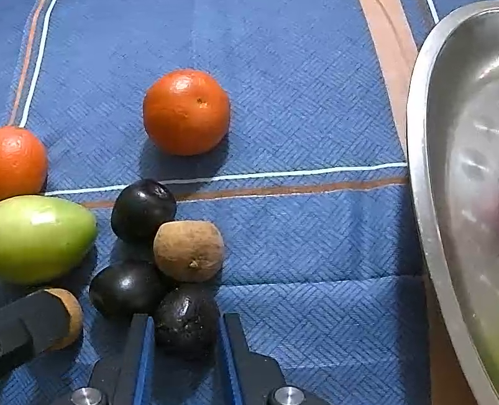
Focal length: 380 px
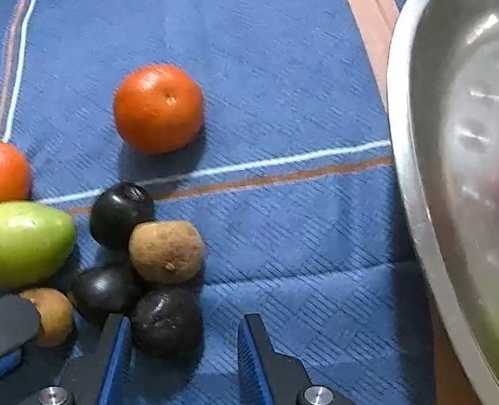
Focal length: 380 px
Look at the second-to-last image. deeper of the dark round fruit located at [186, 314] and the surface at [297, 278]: the surface at [297, 278]
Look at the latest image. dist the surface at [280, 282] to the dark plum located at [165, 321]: 4.3 cm
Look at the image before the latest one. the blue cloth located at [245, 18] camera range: 19.2 cm
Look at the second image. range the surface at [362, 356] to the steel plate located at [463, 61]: 13.6 cm
